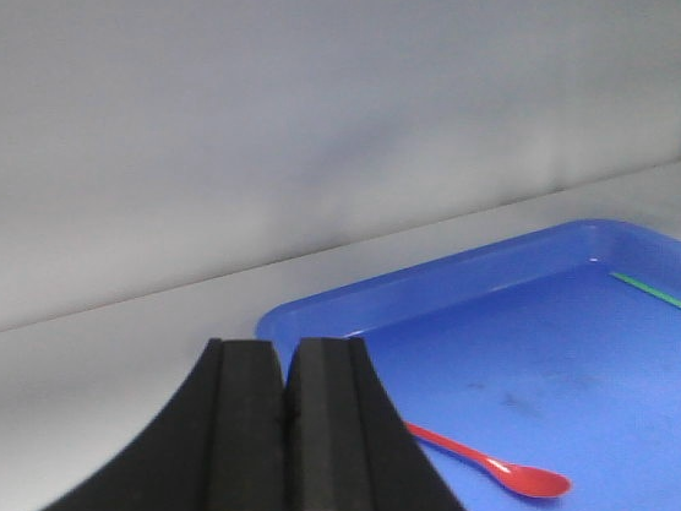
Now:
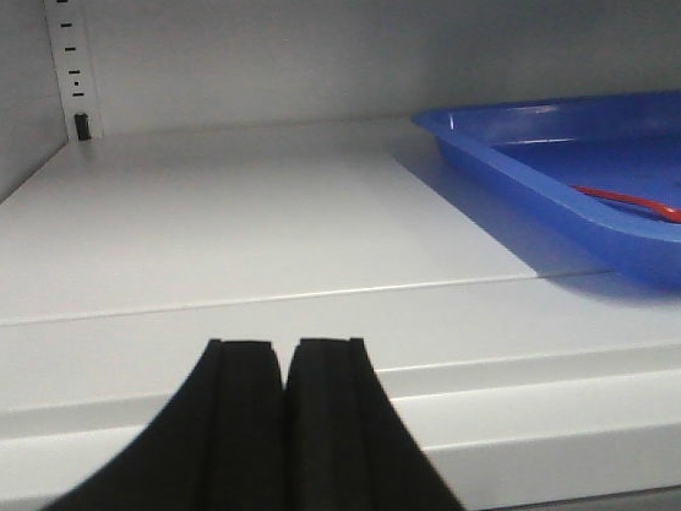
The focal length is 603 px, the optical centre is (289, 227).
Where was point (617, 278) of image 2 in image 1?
out of view
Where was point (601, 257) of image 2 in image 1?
out of view
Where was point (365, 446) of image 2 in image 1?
on the gripper
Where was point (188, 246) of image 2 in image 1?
out of view
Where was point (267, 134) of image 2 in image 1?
[117, 332]
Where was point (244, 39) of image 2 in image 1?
[78, 232]
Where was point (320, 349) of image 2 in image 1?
on the gripper
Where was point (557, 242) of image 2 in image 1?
out of view
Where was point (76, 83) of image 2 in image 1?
out of view
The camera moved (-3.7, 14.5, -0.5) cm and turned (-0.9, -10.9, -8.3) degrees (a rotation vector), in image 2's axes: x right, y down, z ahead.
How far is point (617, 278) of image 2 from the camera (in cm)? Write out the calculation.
Same point in image 1: out of view, so can't triangulate
Depth: about 23.4 cm
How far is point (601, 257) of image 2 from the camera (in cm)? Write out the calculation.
Same point in image 1: out of view, so can't triangulate
Depth: about 24.1 cm
